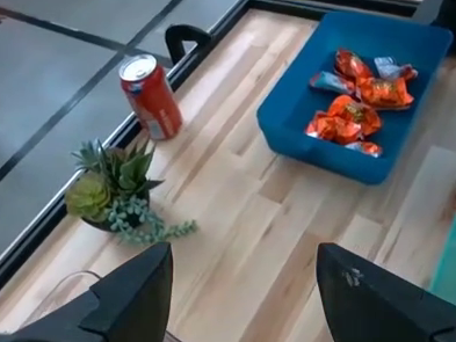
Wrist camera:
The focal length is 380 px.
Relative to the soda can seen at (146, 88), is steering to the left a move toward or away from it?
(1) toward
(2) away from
1
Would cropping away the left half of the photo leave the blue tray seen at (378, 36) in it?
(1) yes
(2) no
1
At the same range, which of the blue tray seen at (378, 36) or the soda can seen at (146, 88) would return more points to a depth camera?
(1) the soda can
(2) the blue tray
2
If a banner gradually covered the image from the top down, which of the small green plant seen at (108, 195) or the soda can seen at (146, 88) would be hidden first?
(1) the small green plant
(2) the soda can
2
